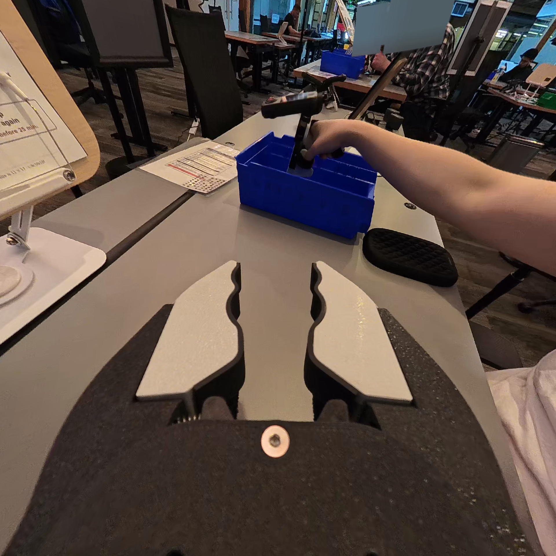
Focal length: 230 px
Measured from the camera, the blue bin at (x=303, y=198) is 467 mm away.
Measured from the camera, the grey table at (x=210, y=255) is 408 mm away.
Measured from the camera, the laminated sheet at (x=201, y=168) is 617 mm away.
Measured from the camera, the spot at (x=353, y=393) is 63 mm away.
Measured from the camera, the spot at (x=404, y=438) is 54 mm away.
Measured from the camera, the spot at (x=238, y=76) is 4262 mm away.
